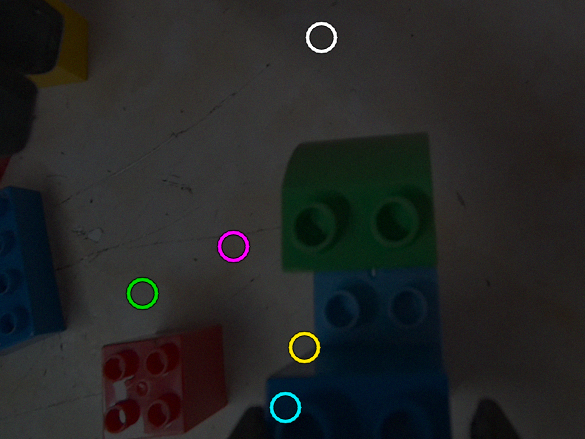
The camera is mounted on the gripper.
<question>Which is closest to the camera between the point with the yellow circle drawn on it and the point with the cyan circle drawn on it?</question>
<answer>Looks like the point with the cyan circle drawn on it.</answer>
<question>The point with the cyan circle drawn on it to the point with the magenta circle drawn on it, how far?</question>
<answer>I get 15.4 cm.</answer>
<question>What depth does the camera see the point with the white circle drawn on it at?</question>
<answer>Roughly 24.0 cm from the viewpoint.</answer>
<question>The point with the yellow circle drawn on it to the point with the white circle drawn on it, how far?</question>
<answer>Close to 13.2 cm.</answer>
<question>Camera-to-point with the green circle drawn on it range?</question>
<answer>That's 25.1 cm.</answer>
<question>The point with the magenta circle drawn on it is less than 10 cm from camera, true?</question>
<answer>No.</answer>
